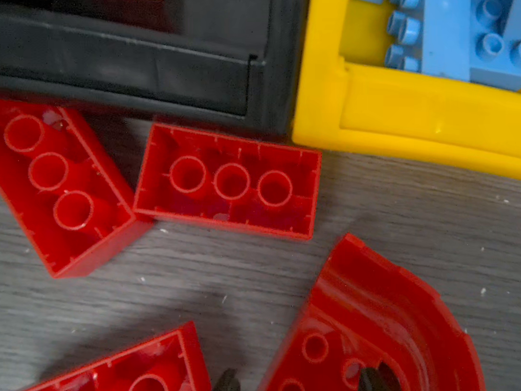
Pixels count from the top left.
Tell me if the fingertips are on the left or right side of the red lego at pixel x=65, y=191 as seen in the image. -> right
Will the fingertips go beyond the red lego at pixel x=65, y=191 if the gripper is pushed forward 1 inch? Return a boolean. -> false
